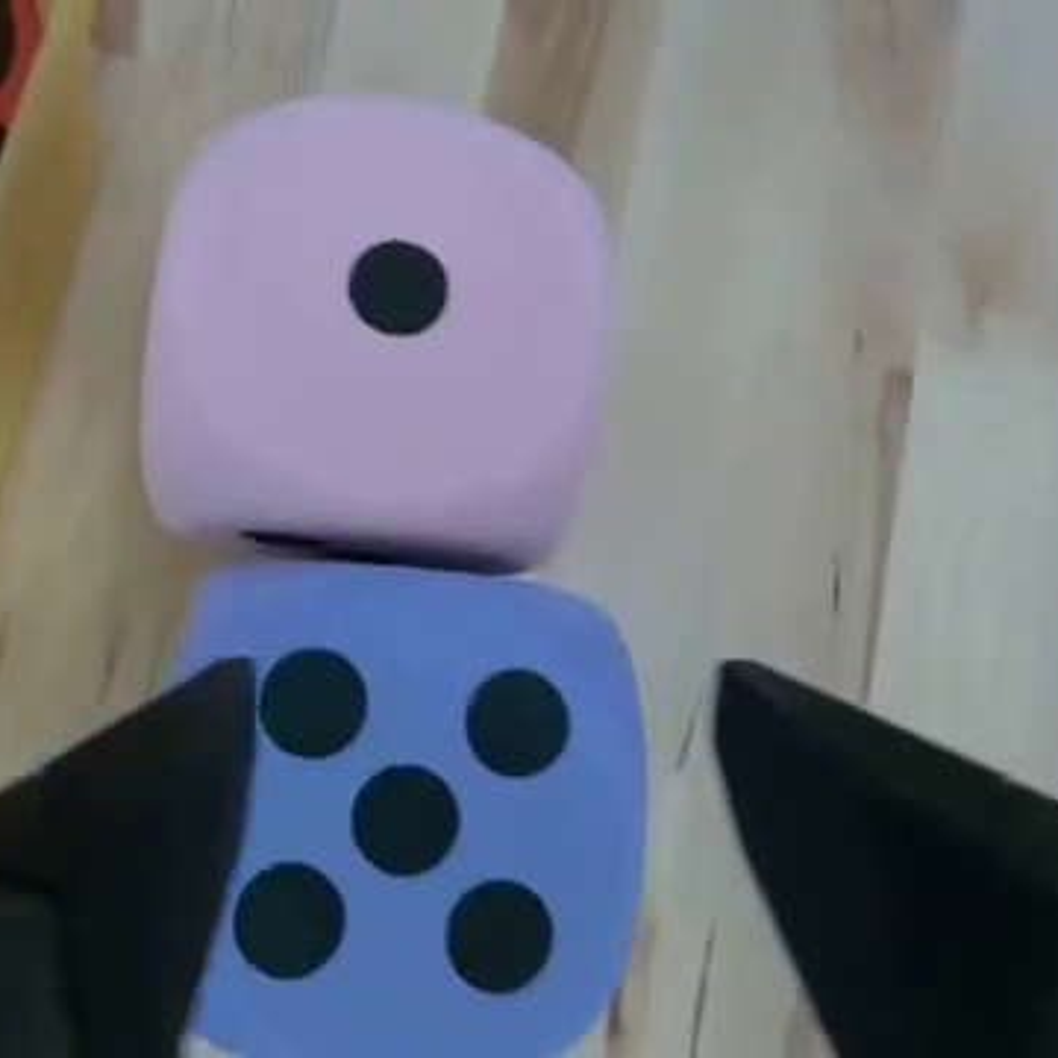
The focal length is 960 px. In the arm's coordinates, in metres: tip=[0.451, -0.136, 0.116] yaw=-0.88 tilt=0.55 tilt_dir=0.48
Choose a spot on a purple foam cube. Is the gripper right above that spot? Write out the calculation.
Purple foam cube: pixel (383, 412)
Spot straight below the gripper: (431, 695)
Gap right in the picture ≈ -0.008 m
Gap up in the picture ≈ 0.045 m
Picture right, in the arm's axes = (cos(yaw), sin(yaw)) = (cos(-0.88), sin(-0.88)) = (0.637, -0.771)
Picture up, in the arm's axes = (-sin(yaw), cos(yaw)) = (0.771, 0.637)
Move = gap right × picture right + gap up × picture up = -0.008 × (0.637, -0.771) + 0.045 × (0.771, 0.637) = (0.030, 0.035) m
New position = tip + move = (0.451, -0.136) + (0.030, 0.035) = (0.481, -0.101) m
Length of the move = √(0.030² + 0.035²) = 0.046 m
Lined up (within 0.02 m)? 0.046 ≥ 0.02, so no
